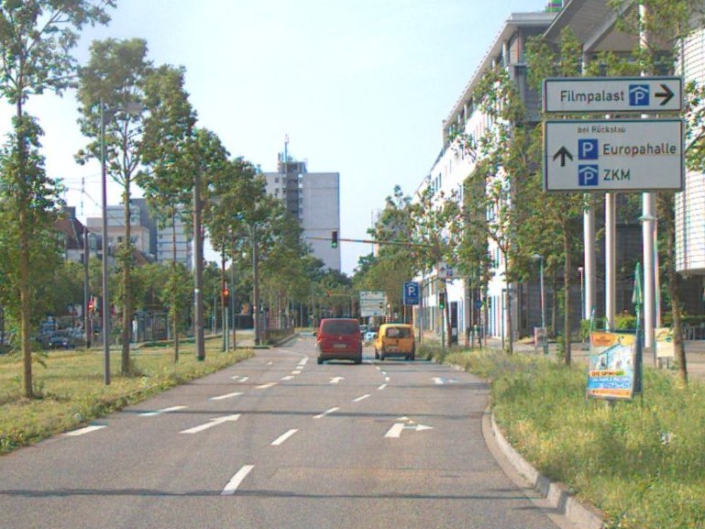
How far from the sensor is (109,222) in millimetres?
33427

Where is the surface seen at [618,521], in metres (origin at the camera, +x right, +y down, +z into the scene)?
(1.87, 1.72, 10.34)

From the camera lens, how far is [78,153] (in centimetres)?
3916

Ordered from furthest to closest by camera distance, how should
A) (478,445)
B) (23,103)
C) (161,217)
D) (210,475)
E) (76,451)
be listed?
(161,217) > (23,103) > (478,445) > (76,451) > (210,475)

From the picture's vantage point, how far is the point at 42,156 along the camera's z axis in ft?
88.5

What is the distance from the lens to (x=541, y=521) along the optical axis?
1184 centimetres

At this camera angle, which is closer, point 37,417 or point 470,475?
point 470,475

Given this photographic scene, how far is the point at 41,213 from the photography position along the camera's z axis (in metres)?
26.8

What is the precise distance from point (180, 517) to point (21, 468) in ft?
15.2

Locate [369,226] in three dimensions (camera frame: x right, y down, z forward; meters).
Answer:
(0.89, -1.89, 79.54)

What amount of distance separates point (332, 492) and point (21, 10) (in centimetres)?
1620

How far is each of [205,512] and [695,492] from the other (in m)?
3.98

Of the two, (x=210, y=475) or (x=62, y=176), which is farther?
(x=62, y=176)

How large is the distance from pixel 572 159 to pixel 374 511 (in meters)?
9.81

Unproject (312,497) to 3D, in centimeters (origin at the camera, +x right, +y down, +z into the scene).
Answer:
(-37, 201, 1336)

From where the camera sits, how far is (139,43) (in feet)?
131

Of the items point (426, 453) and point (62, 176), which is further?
point (62, 176)

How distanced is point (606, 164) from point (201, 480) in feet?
29.4

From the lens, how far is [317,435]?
20889mm

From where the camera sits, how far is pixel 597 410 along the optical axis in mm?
19241

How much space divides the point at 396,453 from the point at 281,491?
4589mm

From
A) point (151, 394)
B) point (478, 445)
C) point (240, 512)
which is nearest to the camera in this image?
point (240, 512)

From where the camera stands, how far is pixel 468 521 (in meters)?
11.9
